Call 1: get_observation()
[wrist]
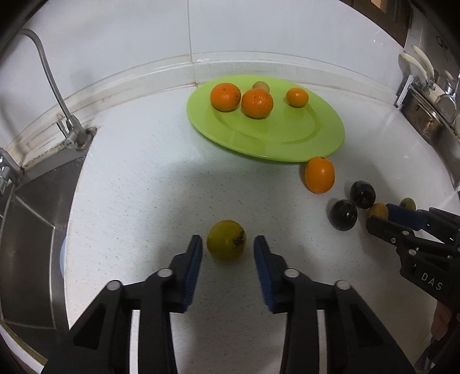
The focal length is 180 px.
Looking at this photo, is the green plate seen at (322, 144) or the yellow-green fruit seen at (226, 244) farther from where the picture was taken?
the green plate

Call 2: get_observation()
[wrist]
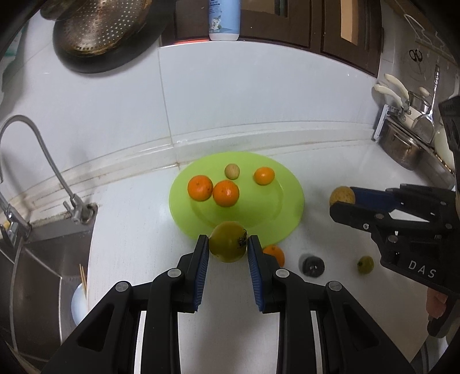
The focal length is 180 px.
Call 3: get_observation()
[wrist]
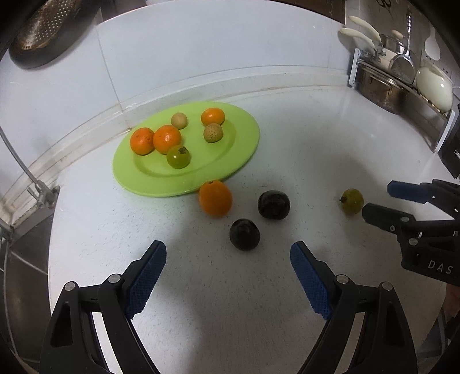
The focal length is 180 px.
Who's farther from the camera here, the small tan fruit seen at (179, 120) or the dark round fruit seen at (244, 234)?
the small tan fruit

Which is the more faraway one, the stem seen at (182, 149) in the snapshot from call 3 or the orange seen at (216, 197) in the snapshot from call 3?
the stem

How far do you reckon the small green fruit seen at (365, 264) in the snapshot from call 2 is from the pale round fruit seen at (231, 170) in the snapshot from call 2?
about 10.3 in

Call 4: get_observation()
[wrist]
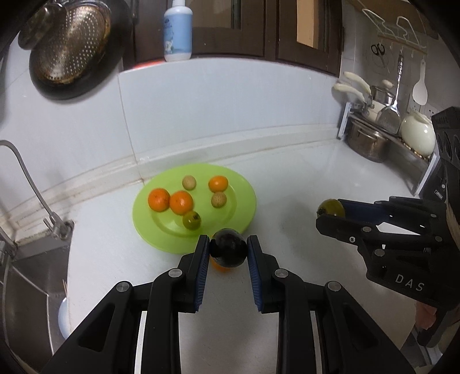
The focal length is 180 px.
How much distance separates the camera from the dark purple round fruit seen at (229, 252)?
about 4.1 in

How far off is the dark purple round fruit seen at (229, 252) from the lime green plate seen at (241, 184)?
about 9.2 in

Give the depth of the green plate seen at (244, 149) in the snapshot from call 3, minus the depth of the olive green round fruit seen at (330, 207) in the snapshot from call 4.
2.6 in

